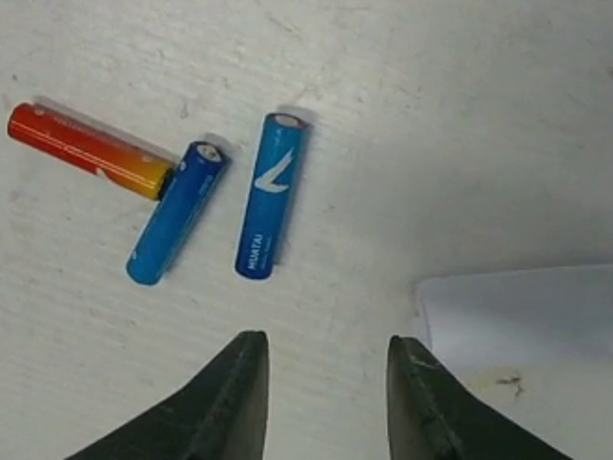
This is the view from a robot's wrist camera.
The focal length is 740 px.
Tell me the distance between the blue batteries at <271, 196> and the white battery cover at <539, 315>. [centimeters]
Estimated: 7.5 centimeters.
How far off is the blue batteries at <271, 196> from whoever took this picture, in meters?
0.182 meters or so.
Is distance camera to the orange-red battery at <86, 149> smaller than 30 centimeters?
Yes.
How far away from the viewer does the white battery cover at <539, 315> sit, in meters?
Its depth is about 0.185 meters.
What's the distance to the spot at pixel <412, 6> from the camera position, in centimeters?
Estimated at 16.5 centimeters.
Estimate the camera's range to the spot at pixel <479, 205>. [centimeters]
Maybe 17.9 centimeters.
